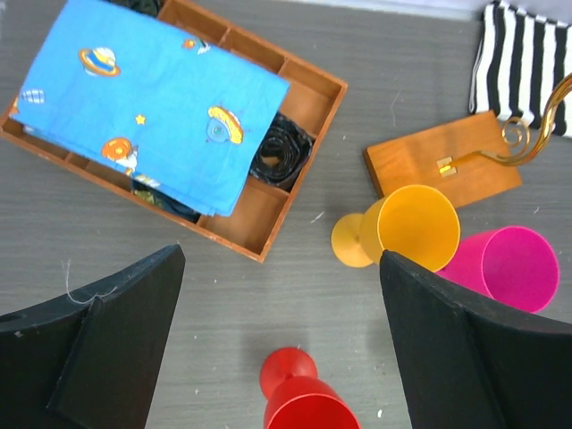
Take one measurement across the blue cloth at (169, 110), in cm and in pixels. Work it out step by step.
True size ≈ 28.0 cm
Endpoints: (40, 50), (255, 151)
Size in pixels = sqrt((255 - 40)^2 + (151 - 50)^2) = 238 px
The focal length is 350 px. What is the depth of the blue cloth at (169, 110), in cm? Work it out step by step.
Depth = focal length * true size / size in pixels = 350 * 28.0 / 238 = 41.2 cm
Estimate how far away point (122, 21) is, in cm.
40.3
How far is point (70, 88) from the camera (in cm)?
40.2
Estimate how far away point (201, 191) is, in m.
0.400
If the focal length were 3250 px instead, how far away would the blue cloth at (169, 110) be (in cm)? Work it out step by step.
Depth = focal length * true size / size in pixels = 3250 * 28.0 / 238 = 382.4 cm
